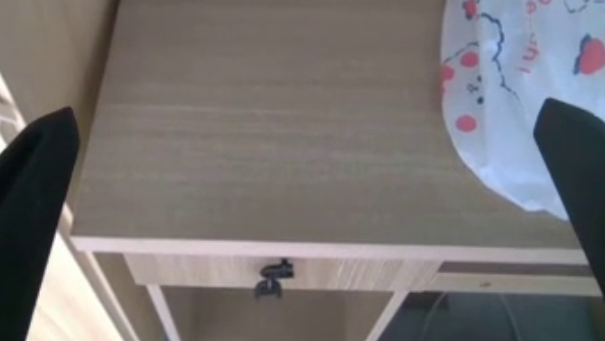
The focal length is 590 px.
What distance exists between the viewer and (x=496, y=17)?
517mm

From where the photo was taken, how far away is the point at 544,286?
2.018ft

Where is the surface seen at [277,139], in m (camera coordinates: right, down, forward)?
(-0.024, -0.027, 0.528)

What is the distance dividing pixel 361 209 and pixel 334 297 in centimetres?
61.3

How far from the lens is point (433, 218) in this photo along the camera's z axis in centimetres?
50.1

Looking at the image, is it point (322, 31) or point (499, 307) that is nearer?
point (322, 31)

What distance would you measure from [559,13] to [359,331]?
1.858ft

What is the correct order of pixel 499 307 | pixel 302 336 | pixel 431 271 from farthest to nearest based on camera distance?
pixel 499 307 > pixel 302 336 > pixel 431 271

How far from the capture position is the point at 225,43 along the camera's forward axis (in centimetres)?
58.3

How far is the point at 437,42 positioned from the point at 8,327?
0.571 metres

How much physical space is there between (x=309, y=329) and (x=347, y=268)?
519 mm

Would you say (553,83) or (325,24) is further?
(325,24)

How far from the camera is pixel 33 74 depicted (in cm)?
43.7

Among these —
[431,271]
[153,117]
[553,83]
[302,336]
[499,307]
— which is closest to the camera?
[553,83]

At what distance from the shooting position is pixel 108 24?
59.7 centimetres

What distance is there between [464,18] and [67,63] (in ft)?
1.180

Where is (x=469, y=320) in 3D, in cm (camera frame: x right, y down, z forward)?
(31.7, 29.0, 120.4)

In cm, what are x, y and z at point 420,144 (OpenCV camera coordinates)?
(10.2, -2.3, 54.0)

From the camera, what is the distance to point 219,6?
24.02 inches

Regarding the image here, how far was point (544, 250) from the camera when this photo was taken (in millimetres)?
496

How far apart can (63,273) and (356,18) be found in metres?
0.413

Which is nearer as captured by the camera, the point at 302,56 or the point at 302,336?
the point at 302,56

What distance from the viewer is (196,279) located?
56.8 cm
